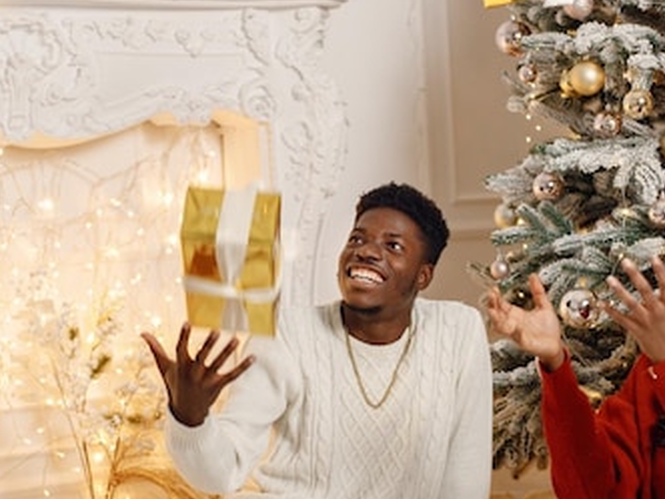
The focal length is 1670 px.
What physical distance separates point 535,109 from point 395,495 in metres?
0.97

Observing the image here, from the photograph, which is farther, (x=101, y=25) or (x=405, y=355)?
(x=101, y=25)

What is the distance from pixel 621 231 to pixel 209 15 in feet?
3.31

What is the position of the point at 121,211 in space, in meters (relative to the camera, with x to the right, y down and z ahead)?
(-0.47, -0.08, 3.72)

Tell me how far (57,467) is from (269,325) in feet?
4.81

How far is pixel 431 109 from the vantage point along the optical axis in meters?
4.14

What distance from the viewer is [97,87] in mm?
3415

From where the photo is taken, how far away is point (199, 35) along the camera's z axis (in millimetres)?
3529

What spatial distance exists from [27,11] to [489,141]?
136 cm

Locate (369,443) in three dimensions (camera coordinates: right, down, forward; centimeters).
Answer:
(6, 33, 281)

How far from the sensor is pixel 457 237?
4.20m

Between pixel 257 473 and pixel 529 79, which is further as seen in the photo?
pixel 529 79

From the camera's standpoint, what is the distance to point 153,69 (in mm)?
3493

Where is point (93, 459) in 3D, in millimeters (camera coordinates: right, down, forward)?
(-525, 461, 3657)

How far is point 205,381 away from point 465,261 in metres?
1.90

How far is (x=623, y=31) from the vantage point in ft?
10.4

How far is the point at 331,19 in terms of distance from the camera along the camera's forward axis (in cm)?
400

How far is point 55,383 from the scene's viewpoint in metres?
3.59

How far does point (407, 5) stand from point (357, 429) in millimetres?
1575

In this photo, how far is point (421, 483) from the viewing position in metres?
2.84
